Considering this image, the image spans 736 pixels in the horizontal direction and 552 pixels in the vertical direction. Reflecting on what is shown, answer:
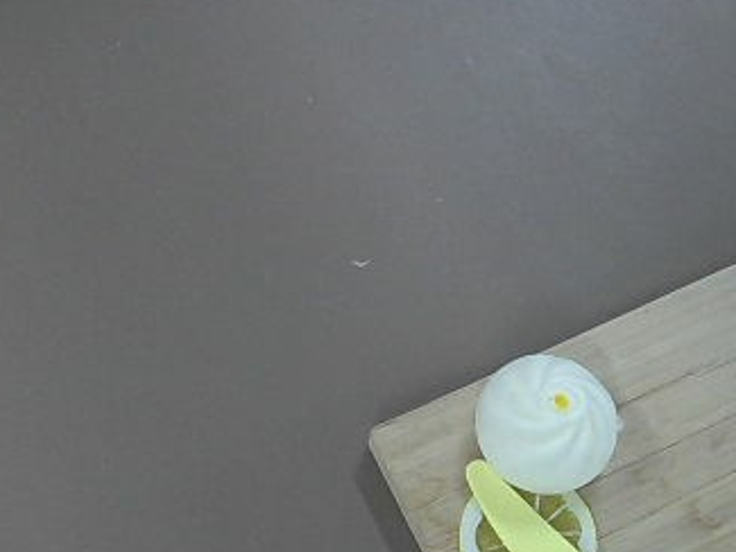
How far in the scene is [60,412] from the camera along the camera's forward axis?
46.0 centimetres

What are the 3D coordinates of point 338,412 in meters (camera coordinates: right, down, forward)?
(-0.013, 0.061, 0.466)

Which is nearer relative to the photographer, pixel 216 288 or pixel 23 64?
pixel 216 288

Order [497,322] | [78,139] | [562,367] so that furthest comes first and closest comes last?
[78,139] → [497,322] → [562,367]

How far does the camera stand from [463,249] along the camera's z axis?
0.506m

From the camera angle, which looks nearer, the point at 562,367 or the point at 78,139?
the point at 562,367

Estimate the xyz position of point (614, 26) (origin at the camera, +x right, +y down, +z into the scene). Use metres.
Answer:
(0.130, -0.131, 0.570)

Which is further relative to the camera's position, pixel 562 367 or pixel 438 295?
pixel 438 295

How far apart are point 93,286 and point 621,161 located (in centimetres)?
26.4

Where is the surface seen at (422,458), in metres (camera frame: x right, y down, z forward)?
(0.023, 0.078, 0.443)

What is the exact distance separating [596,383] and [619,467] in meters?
0.043

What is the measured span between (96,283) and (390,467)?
0.532ft

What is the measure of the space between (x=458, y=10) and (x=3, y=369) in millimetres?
295

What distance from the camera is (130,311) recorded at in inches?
19.01

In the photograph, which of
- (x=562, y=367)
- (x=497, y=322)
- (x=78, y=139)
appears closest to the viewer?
(x=562, y=367)

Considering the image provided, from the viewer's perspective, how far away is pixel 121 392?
466 millimetres

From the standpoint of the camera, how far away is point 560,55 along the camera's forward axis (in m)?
0.559

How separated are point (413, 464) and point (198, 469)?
0.307ft

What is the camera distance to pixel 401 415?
45.2cm

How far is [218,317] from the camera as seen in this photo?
1.588 feet

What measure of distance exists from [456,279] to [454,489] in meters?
0.108

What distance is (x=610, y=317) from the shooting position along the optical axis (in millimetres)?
494

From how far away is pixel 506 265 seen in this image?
504 millimetres
